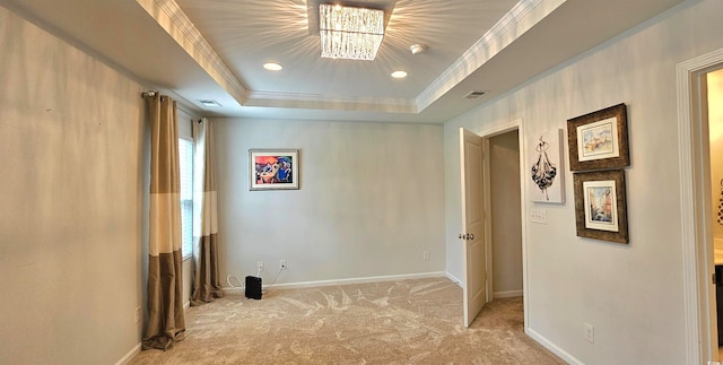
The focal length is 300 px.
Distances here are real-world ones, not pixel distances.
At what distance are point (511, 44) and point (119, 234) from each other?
3.20 meters

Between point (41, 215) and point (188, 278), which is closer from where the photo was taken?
point (41, 215)

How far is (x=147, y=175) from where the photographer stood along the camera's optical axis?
8.87 ft

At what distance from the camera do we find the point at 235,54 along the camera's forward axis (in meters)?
2.57

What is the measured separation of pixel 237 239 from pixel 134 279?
1594mm

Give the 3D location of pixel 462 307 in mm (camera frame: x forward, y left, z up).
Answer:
(3457, -1151, -1428)

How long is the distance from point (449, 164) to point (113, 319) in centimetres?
409

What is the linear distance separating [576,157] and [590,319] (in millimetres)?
1175

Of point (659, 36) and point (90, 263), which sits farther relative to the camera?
point (90, 263)

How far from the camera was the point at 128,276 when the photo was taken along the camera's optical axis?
246cm

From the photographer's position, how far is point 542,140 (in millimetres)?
2598

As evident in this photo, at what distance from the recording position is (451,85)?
9.66ft

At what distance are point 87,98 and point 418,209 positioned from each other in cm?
384

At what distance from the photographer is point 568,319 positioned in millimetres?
2385

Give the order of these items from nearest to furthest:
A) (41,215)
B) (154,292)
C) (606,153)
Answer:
1. (41,215)
2. (606,153)
3. (154,292)

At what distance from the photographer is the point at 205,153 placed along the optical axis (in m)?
3.76

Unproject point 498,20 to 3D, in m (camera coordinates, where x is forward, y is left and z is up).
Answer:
(2.04, -0.92, 1.09)

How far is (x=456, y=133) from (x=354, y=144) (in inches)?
57.4

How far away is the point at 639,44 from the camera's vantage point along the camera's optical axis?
182 centimetres

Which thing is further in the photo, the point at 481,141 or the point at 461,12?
the point at 481,141

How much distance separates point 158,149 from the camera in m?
2.68

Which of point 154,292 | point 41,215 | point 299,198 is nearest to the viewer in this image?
point 41,215

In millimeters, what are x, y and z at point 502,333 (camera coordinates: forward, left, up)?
(2852, -1321, -1422)
